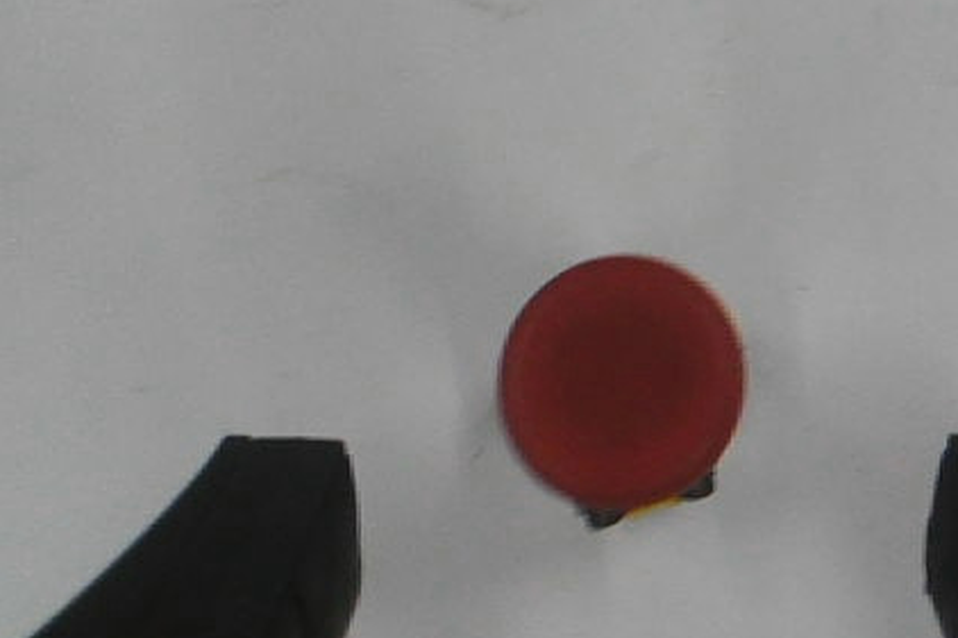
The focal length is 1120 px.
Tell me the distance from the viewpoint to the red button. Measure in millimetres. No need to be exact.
~174 millimetres.
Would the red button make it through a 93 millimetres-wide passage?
Yes.
